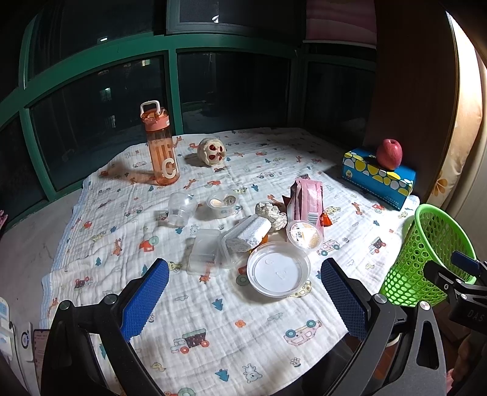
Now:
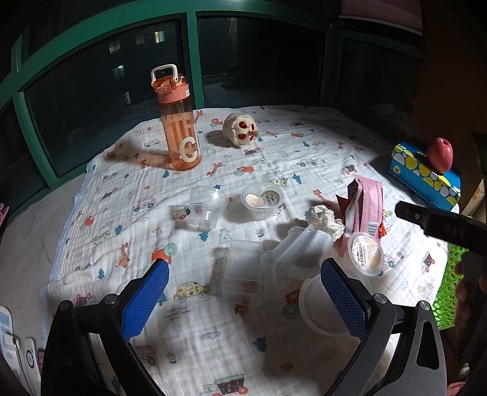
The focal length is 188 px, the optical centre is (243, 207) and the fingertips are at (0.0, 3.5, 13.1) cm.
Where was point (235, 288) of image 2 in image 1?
[200, 264]
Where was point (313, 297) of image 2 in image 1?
[258, 269]
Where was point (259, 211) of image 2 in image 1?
[220, 211]
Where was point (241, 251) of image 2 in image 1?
[204, 236]
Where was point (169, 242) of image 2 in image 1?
[153, 235]
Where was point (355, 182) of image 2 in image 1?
[295, 183]
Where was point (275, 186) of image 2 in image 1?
[236, 194]
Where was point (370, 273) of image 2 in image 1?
[310, 250]
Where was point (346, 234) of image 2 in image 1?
[288, 223]
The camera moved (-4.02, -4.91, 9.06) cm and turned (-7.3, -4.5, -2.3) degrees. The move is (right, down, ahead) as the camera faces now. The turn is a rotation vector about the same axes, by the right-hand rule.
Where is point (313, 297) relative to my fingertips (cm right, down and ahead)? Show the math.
Same point in image 1: (258, 269)
Lens distortion: too large to triangulate
Estimated depth ≈ 19.7 cm
Right of the camera ≈ 8.5 cm
Down from the camera ≈ 10.9 cm
From the fingertips = (right, down, depth) - fingertips = (8.5, 10.9, 19.7) - (0.0, 3.5, 13.1) = (8.5, 7.4, 6.6) cm
Between the fingers? no
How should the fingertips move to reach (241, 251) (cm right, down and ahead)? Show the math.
Same point in image 1: (204, 236)
Lens distortion: small
Without the rotation = (204, 236) rotated by (7.3, 4.5, 2.3) degrees = (219, 210)
Parallax in y = 210 - 251 = -41 px
Pixels from centre = 210 - 207 = 3 px
Depth = (focal length · move down - pixels from centre · move ahead) / parallax = (188 · (-4.91) - 3 · 9.06) / (-41) = (-923.08 - 27.18) / (-41) = -950.26 / (-41) = 23.2 cm
Right of the camera ≈ -0.1 cm
Down from the camera ≈ 5.5 cm
From the fingertips = (right, down, depth) - fingertips = (-0.1, 5.5, 23.2) - (0.0, 3.5, 13.1) = (-0.1, 2.0, 10.1) cm
Between the fingers? no
